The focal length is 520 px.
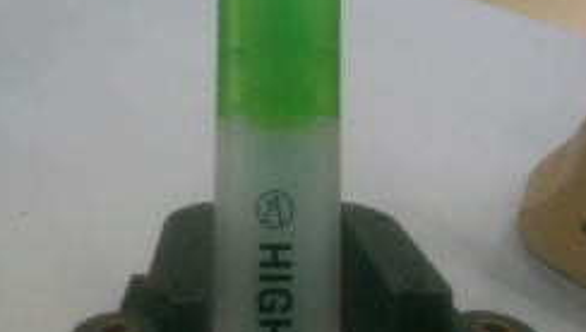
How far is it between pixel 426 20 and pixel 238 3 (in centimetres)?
29.8

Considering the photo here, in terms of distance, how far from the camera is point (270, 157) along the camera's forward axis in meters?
0.08

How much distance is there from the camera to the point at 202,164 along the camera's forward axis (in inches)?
10.45

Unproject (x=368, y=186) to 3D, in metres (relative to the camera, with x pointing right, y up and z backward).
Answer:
(0.035, -0.010, -0.256)

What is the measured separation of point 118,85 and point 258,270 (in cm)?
26.1

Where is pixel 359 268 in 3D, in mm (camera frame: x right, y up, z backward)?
(10, -16, -82)

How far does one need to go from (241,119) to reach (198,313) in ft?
0.10

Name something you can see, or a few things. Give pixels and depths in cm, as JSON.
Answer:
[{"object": "green-capped highlighter", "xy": [277, 222], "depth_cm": 8.2}]

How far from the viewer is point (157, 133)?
28.2 cm

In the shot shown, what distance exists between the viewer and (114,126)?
0.941ft

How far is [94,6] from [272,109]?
0.35m

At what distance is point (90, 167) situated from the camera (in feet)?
0.87

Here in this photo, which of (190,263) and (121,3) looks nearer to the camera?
(190,263)

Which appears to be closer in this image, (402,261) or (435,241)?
(402,261)

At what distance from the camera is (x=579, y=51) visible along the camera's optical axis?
33.2cm

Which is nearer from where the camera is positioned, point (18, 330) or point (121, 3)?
point (18, 330)

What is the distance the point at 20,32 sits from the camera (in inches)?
14.02

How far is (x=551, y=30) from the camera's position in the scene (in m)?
0.35
